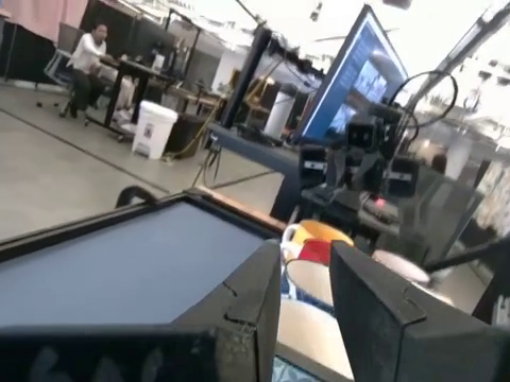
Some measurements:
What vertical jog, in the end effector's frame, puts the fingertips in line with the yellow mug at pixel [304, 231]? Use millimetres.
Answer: 164 down
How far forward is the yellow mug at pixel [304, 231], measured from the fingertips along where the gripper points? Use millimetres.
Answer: 349
